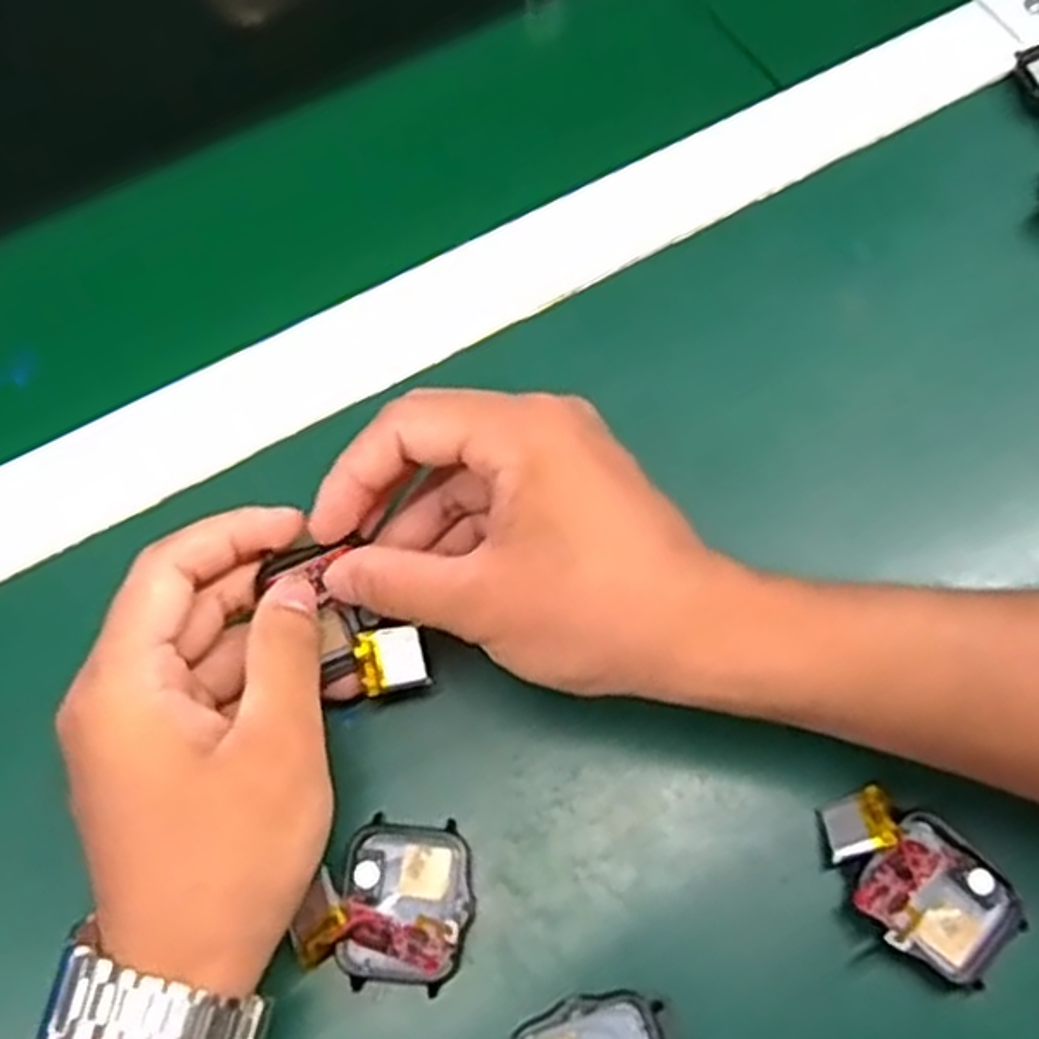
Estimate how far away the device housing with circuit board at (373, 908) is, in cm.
33.1
